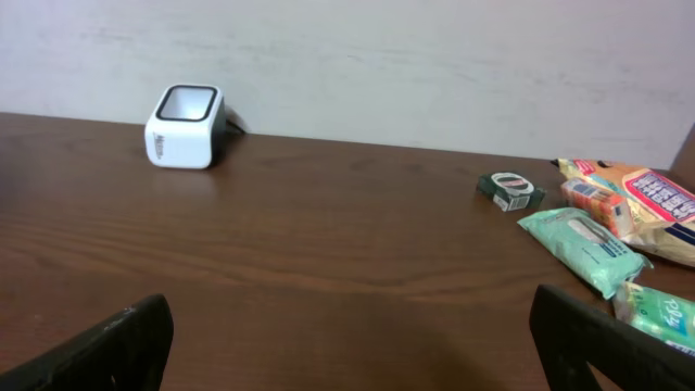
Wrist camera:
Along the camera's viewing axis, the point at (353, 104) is 58.9 cm out.
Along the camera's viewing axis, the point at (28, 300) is 29.1 cm out.
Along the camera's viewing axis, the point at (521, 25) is 52.2 cm out.
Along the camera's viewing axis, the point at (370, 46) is 54.3 cm out.
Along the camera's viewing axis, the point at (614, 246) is 35.8 cm out.
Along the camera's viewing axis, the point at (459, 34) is 53.0 cm out.
